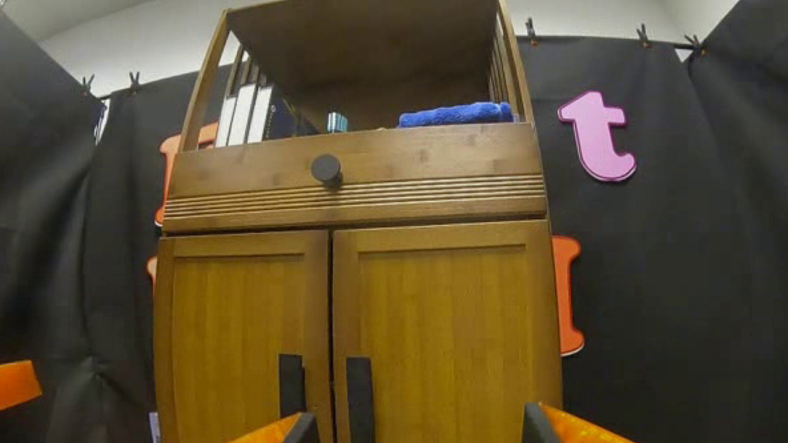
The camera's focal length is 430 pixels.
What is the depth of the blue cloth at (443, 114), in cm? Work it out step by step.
Physical span ≈ 17.4 cm
Opposite edges: (399, 117), (509, 111)
Span in pixels = √((509 − 399)² + (117 − 111)²) = 110 px
Depth = focal length × physical span / span in pixels = 430 × 17.4 / 110 = 68.0 cm
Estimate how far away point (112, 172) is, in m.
1.136
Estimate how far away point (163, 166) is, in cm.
114.8
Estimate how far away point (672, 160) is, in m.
1.022
